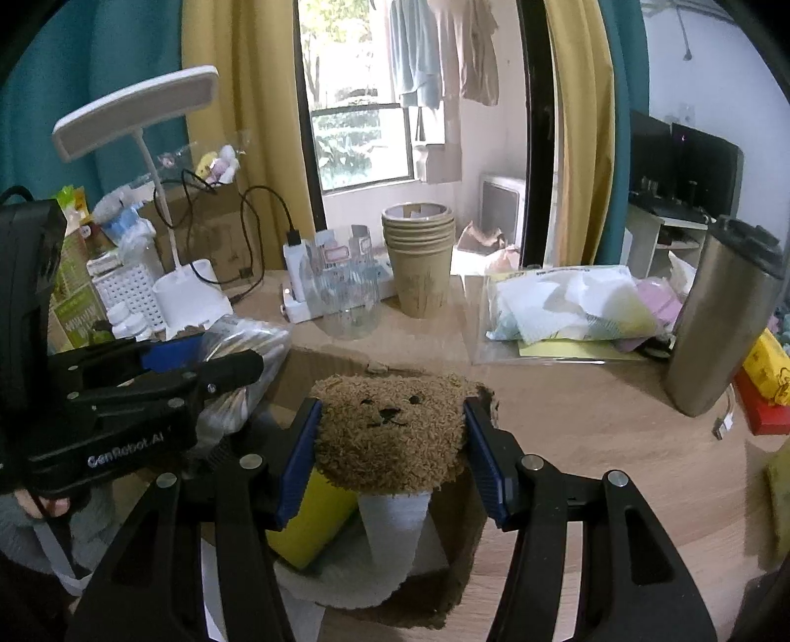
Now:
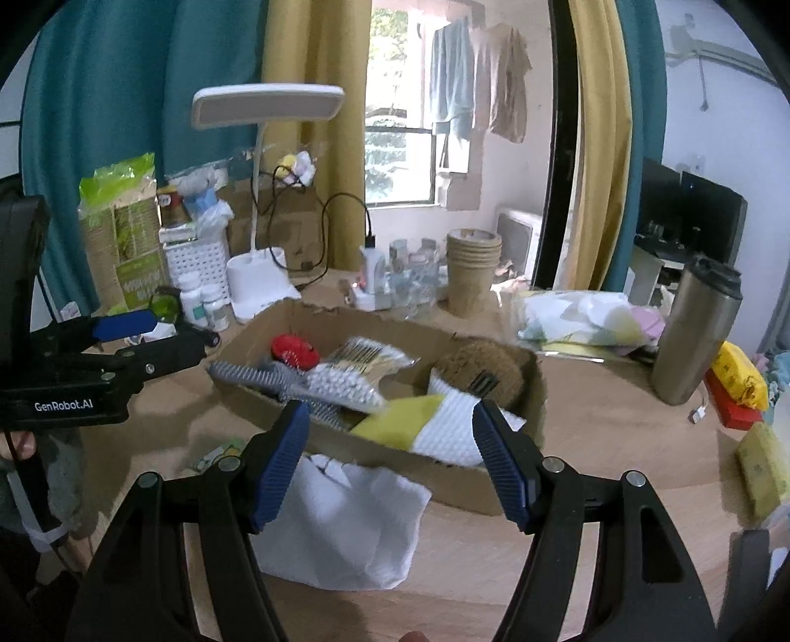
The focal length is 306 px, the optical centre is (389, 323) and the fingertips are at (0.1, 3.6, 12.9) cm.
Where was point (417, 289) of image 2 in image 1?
[348, 289]
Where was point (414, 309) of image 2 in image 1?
[349, 314]
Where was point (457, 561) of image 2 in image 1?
out of view
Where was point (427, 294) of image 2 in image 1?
[361, 295]
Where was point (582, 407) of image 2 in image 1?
[575, 437]
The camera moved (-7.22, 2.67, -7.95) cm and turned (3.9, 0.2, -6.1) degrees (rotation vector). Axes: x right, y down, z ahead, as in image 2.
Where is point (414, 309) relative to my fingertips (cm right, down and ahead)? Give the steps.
In image 1: (349, 314)
Lens distortion: small
Without the rotation = (349, 314) rotated by (-3.9, -0.2, 6.1) degrees = (348, 331)
Parallax in x = 348 - 414 = -66 px
Pixels from centre = 348 - 389 = -41 px
Depth = (focal length * move right - pixels from centre * move ahead) / parallax = (306 * (-7.22) - (-41) * (-7.95)) / (-66) = (-2209.32 - 325.95) / (-66) = -2535.27 / (-66) = 38.4 cm
Right of the camera = (x - centre x) * depth / focal length = (414 - 389) * 38.4 / 306 = 3.1 cm
Down from the camera = (y - centre y) * depth / focal length = (309 - 323) * 38.4 / 306 = -1.8 cm
Offset = (right, down, depth) - fingertips = (3.1, -1.8, 38.4) - (0.1, 3.6, 12.9) = (3.0, -5.4, 25.5) cm
If I closed now, would that point be between the fingertips? no
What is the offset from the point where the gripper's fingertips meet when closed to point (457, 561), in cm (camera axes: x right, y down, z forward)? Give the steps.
In image 1: out of view, so can't triangulate
Depth: about 15.2 cm
Right of the camera: about 4.4 cm
Down from the camera: about 15.7 cm
Offset = (right, down, depth) - fingertips = (4.4, 15.7, 15.2) - (0.1, 3.6, 12.9) = (4.3, 12.1, 2.3) cm
If I closed now, would that point be between the fingertips? no
